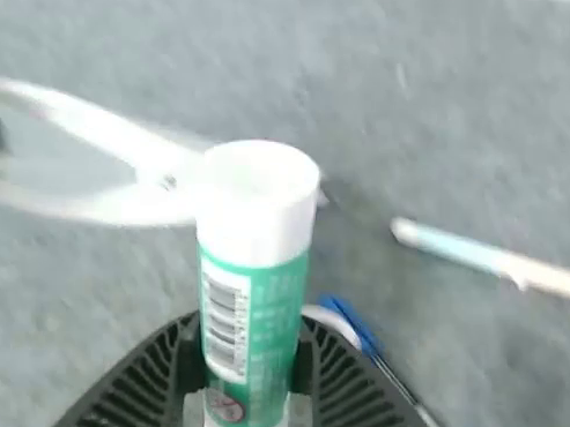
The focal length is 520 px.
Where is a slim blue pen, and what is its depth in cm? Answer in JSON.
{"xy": [353, 320], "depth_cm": 30.0}
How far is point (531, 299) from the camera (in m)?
0.289
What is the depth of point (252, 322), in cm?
10.4
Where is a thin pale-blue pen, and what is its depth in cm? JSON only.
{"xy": [501, 263], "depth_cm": 30.1}
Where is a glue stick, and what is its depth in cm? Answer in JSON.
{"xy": [252, 285], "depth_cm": 9.9}
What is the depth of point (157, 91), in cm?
42.5
